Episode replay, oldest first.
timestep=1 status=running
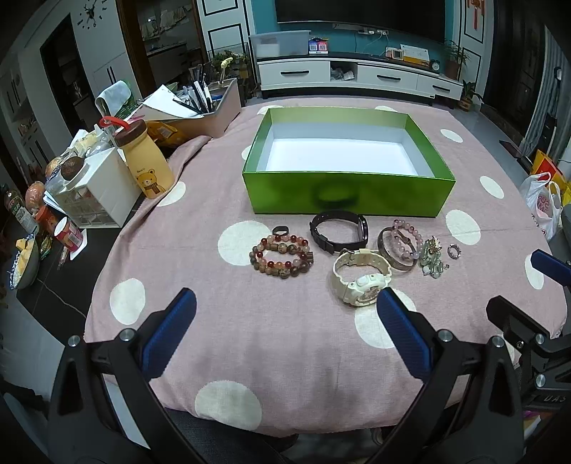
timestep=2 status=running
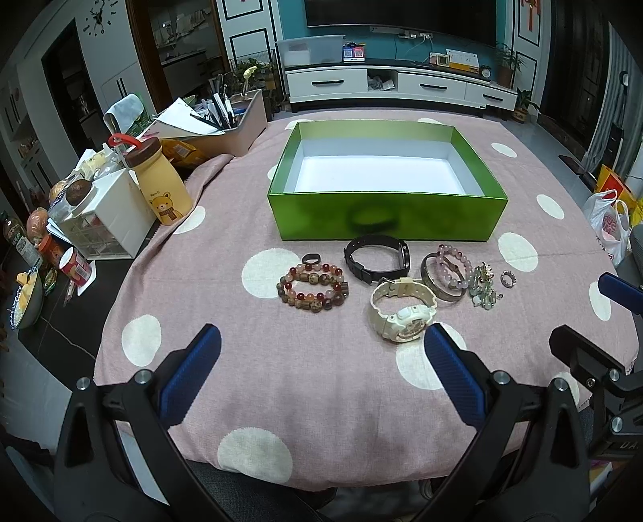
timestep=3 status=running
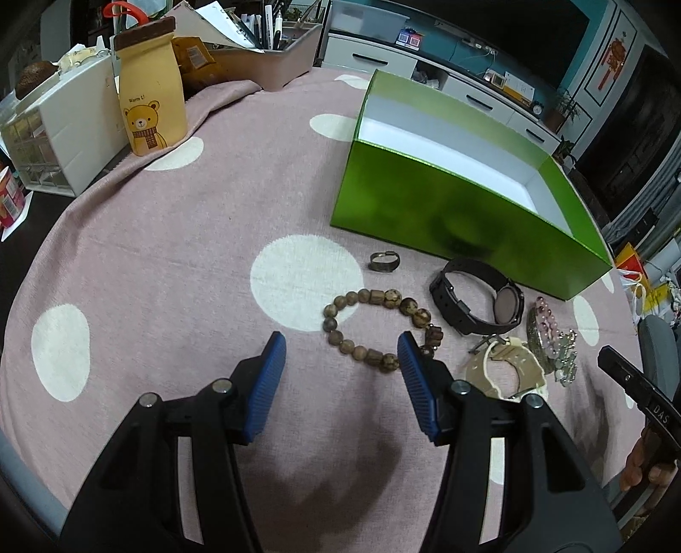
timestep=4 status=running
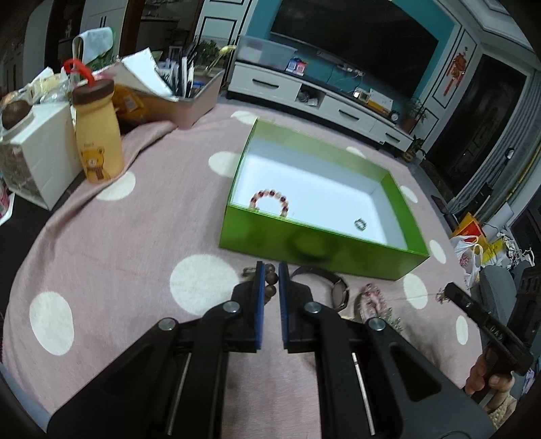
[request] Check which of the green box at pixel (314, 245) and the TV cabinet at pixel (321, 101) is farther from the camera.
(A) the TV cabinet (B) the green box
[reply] A
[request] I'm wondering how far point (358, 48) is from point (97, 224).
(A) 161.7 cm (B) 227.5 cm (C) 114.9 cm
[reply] B
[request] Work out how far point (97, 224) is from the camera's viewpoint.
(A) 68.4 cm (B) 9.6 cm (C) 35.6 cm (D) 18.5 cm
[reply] D
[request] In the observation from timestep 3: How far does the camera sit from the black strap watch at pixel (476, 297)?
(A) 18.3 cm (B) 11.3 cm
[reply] A
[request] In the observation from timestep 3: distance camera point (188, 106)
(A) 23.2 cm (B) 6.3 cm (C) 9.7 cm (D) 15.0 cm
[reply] A
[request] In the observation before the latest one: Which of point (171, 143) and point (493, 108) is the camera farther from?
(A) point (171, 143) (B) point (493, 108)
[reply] B
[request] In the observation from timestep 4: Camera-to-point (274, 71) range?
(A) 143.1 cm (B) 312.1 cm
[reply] A
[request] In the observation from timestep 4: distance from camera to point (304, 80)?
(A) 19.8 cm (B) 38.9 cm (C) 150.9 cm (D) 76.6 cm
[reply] C
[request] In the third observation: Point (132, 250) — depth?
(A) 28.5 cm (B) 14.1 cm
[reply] B
